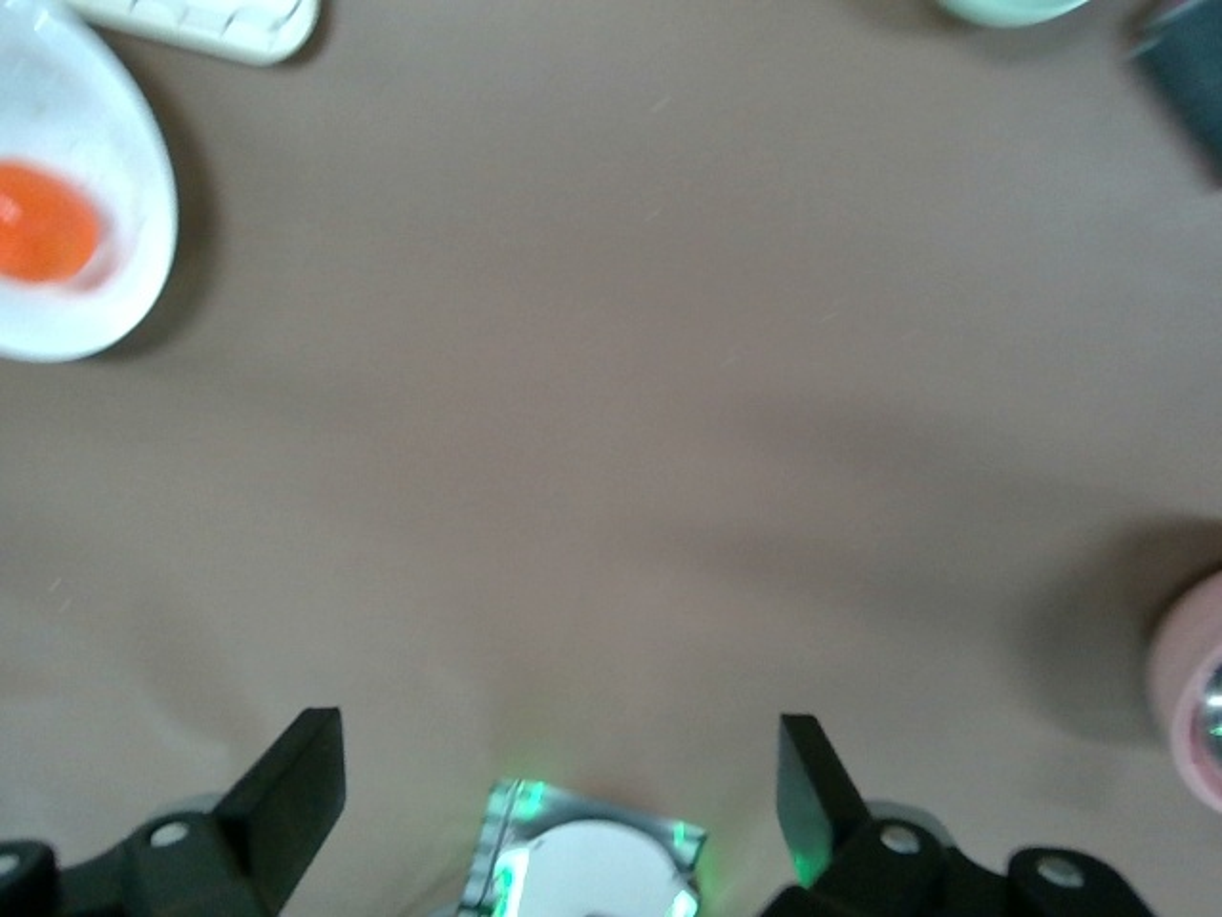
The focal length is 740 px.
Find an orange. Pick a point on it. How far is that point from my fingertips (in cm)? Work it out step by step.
Where the fingertips would meet: at (567, 730), depth ≈ 16.4 cm
Orange: at (42, 222), depth ≈ 44.8 cm
Ahead = object depth - fingertip depth = 44.8 - 16.4 = 28.4 cm
Right of the fingertips ≈ -34.0 cm
Down from the fingertips ≈ -20.6 cm
Distance = sqrt(ahead^2 + right^2 + down^2) = sqrt(28.4^2 + (-34.0)^2 + (-20.6)^2) = 48.9 cm
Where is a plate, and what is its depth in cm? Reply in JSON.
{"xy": [86, 306], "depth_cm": 49.4}
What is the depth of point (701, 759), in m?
0.631
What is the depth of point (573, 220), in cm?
47.7
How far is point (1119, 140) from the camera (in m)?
0.436
